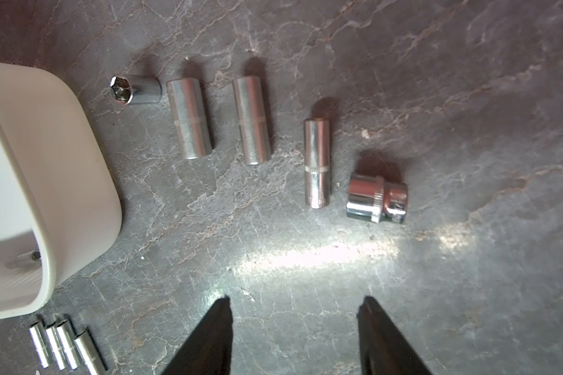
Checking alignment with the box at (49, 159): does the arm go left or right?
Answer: Left, I think.
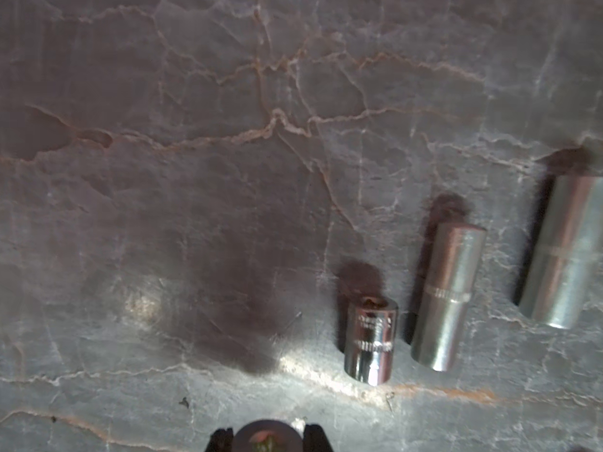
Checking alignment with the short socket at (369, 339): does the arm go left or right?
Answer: Right, I think.
